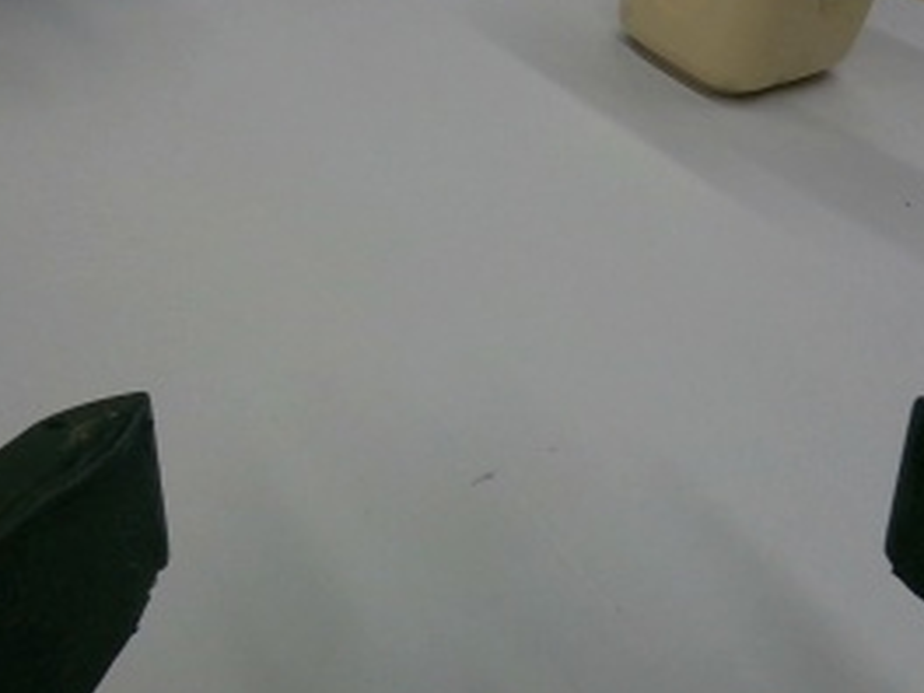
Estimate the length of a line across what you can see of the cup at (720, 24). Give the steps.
Real size ≈ 9.6 cm
Opposite edges: (621, 24), (862, 24)
Size in pixels = 862 − 621 = 241 px
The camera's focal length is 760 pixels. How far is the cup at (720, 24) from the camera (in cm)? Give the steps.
Depth = focal length × real size / size in pixels = 760 × 9.6 / 241 = 30.3 cm
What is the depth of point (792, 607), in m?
0.158
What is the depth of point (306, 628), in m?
0.150
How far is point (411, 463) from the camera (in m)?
0.178
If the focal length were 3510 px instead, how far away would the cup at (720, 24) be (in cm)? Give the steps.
Depth = focal length × real size / size in pixels = 3510 × 9.6 / 241 = 139.8 cm
